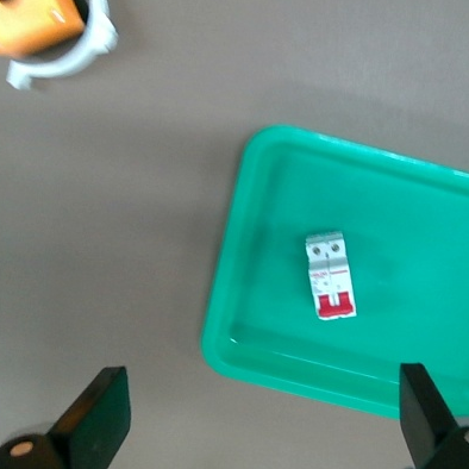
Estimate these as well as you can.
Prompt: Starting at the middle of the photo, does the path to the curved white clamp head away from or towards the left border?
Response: towards

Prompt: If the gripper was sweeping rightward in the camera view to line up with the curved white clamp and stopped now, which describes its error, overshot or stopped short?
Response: overshot

